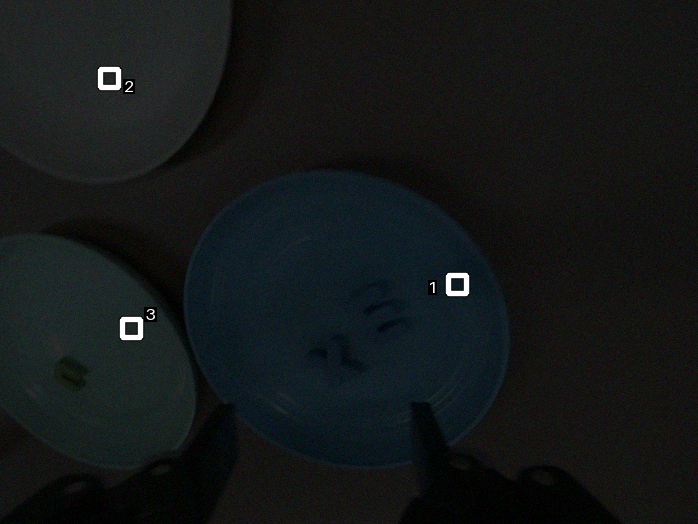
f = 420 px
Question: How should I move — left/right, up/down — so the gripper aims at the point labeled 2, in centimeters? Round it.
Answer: 14 cm to the left and 16 cm up, roughly.

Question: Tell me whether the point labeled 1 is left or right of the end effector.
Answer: I'm going with right.

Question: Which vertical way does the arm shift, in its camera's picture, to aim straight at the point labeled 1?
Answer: I'd say up.

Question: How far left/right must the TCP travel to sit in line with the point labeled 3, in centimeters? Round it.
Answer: That's 16 cm to the left.

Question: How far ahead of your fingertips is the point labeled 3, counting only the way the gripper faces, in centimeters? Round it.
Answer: Approx. 16 cm.

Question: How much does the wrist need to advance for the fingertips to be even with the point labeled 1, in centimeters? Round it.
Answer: Approximately 8 cm.

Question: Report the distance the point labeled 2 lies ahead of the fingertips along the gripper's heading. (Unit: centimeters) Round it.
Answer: About 11 cm.

